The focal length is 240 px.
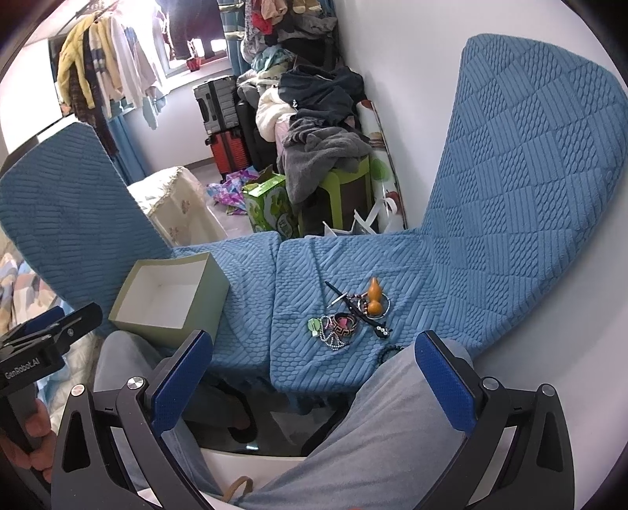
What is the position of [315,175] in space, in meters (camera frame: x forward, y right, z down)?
(0.766, 0.015, -0.284)

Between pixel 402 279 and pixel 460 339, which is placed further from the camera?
pixel 402 279

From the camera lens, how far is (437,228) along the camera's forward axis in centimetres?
48.3

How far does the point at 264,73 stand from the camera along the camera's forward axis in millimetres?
1114

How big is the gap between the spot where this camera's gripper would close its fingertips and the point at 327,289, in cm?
36.7

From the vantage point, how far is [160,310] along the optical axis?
0.51 m

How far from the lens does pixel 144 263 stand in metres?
0.49

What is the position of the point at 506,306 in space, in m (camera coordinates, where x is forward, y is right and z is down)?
(0.255, 0.278, 0.064)

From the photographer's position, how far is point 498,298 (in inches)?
10.99

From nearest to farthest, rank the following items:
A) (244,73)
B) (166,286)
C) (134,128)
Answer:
1. (166,286)
2. (244,73)
3. (134,128)

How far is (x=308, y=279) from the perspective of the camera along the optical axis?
515mm

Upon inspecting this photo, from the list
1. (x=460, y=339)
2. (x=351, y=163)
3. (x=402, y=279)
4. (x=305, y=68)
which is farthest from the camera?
(x=305, y=68)

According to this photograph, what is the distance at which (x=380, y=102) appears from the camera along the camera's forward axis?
0.82 m

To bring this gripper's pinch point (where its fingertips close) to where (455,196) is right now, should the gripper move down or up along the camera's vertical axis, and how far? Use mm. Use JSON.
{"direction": "up", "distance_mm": 163}

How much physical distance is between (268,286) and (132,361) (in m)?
0.32

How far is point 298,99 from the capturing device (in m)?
0.91

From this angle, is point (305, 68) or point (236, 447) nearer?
point (236, 447)

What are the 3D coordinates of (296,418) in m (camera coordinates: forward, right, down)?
(0.669, -0.048, 0.511)

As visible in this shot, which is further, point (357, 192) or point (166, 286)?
point (357, 192)

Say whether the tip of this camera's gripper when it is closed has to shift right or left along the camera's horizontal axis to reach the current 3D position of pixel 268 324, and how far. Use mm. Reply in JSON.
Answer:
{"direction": "left", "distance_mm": 83}

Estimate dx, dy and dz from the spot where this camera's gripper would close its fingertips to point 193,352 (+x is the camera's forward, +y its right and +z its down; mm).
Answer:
(-40, -51, 2)

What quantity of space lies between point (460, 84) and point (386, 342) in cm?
50.0

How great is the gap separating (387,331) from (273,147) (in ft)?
4.60

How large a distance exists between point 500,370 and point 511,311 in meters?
0.17

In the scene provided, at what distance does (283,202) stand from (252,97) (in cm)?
84.9

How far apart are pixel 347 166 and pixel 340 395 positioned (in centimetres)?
67.0

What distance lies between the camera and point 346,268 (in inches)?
20.80
